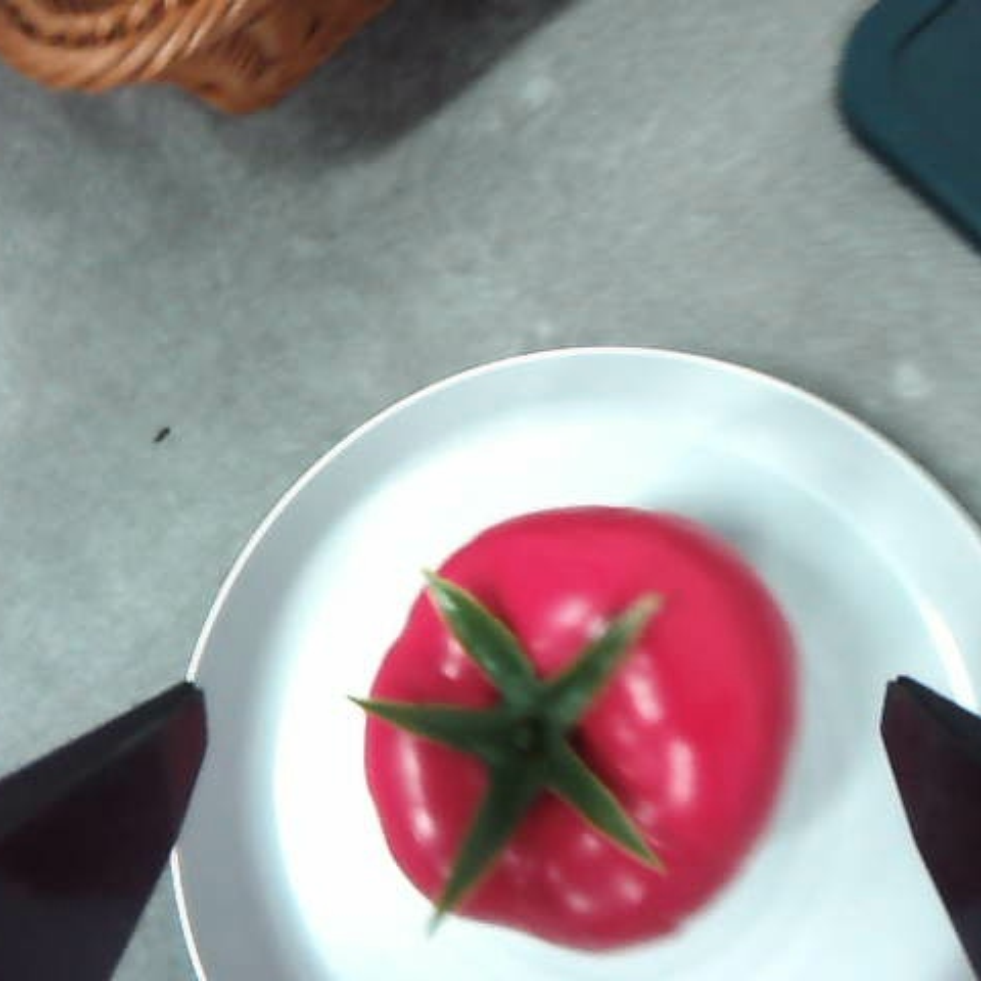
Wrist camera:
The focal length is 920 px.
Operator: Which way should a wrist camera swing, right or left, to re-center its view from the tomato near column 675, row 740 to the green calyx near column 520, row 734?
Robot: left
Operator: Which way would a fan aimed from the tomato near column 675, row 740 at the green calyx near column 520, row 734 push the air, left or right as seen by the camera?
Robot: left
